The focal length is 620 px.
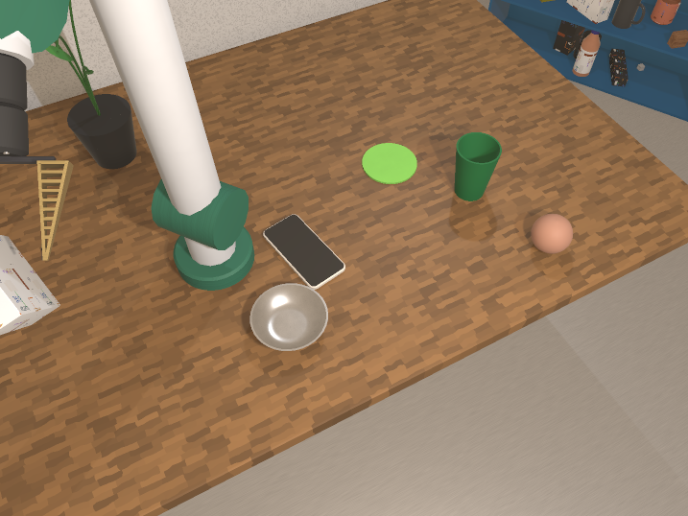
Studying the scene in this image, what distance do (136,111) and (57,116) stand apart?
61.5cm

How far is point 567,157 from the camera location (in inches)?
46.40

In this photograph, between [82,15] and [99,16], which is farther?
[82,15]

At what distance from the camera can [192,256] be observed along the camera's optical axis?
99.3 centimetres

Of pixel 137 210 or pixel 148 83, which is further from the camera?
pixel 137 210

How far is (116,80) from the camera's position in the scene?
130.3cm

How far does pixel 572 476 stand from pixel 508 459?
158 millimetres

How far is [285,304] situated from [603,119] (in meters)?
0.750

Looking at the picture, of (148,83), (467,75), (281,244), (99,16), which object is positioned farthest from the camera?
(467,75)

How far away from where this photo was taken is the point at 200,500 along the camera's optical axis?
1509 millimetres

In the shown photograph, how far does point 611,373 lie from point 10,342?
4.780ft

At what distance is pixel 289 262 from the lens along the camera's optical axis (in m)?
1.030

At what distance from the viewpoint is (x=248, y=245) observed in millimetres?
1017

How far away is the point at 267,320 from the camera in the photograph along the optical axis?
0.968 metres

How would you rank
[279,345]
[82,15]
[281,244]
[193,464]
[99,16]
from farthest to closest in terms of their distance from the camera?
[82,15]
[281,244]
[279,345]
[193,464]
[99,16]

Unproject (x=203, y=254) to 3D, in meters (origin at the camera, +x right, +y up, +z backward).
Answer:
(-0.218, 0.005, -0.970)

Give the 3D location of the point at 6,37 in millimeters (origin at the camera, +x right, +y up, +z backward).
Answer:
(-315, 206, -584)

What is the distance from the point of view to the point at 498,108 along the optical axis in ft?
4.132

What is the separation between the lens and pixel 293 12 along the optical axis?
1.386 m

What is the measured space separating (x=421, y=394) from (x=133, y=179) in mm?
936

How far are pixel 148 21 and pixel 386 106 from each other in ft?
2.283

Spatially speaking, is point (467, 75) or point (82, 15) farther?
point (467, 75)

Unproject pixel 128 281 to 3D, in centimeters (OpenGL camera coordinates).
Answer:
(-35.2, -3.8, -101.9)
